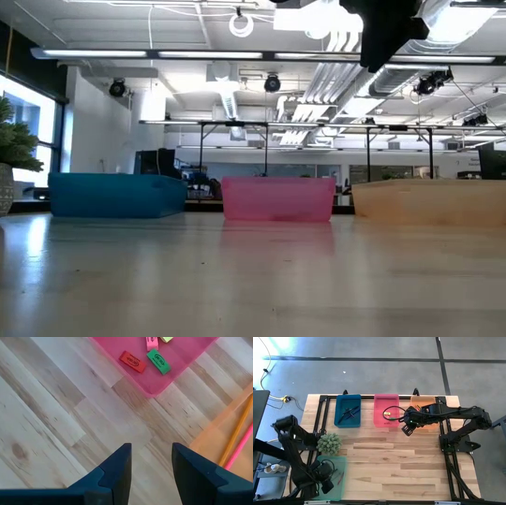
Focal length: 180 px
(1) Quick sanity check: is the pencils @ (240, 423) closer than 11 cm to the end effector tips?
Solution: nope
